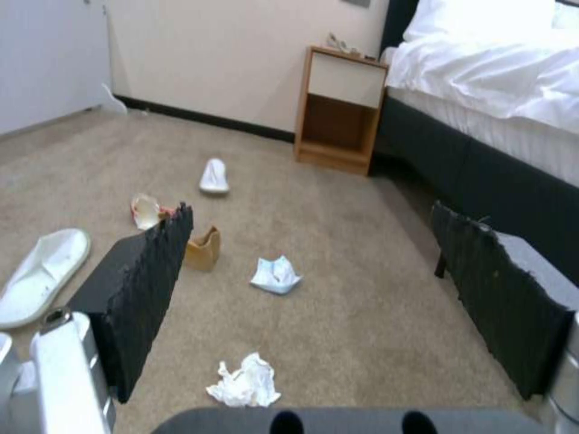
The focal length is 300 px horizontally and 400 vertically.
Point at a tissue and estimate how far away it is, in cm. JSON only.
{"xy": [250, 387], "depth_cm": 50.3}
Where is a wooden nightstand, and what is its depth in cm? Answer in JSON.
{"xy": [342, 85], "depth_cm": 145.7}
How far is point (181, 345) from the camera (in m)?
0.561
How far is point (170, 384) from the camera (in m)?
0.497
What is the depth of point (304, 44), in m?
1.696
